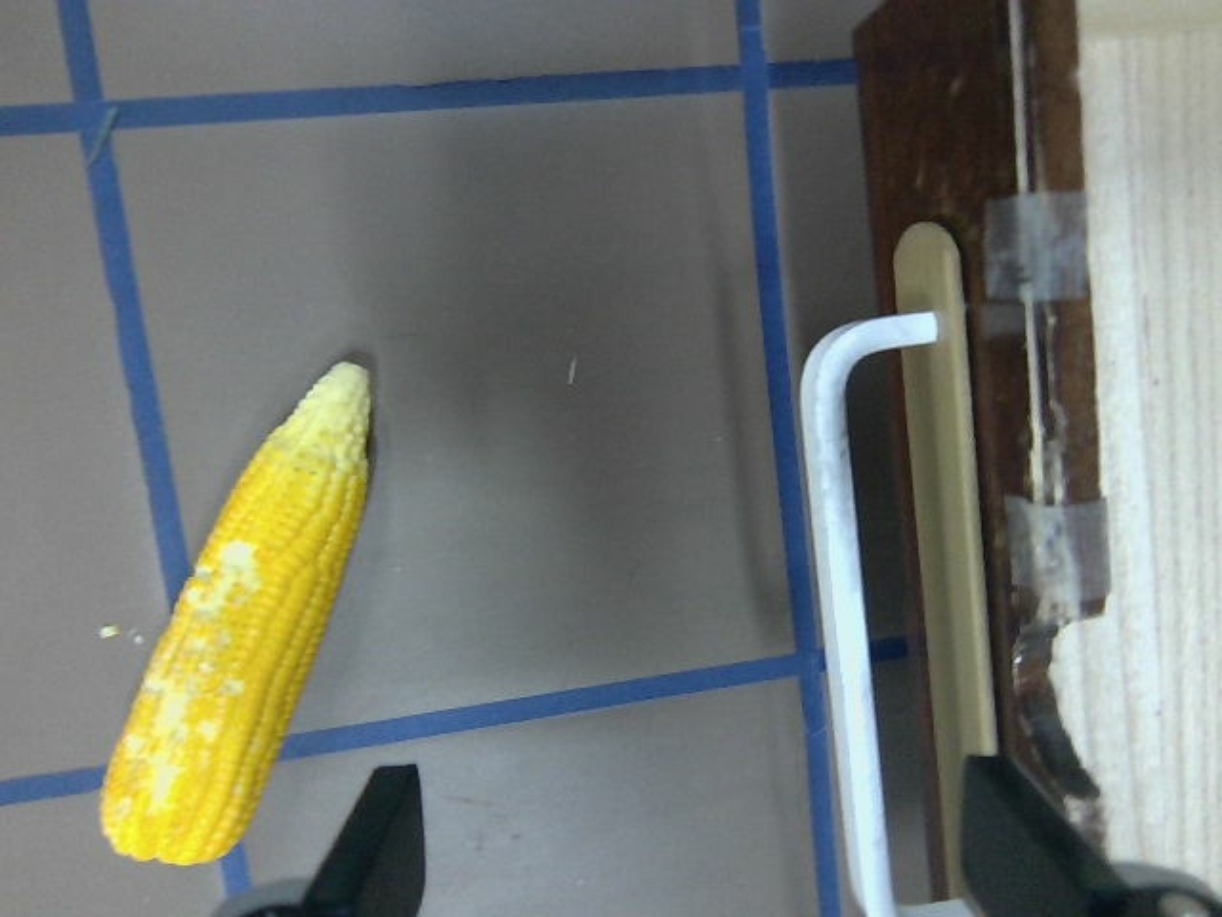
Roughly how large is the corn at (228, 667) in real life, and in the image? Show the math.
Real span ≈ 17.9 cm
Opposite edges: (154, 858), (348, 364)
Span in pixels = √((348 - 154)² + (858 - 364)²) = 531 px
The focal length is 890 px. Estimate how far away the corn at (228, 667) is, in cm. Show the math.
Depth = focal length · real span / span in pixels = 890 · 17.9 / 531 = 30.0 cm
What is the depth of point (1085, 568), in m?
0.179
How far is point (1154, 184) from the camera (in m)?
0.272
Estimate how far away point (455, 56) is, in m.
0.325
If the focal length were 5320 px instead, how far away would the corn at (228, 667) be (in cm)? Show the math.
Depth = focal length · real span / span in pixels = 5320 · 17.9 / 531 = 179.3 cm
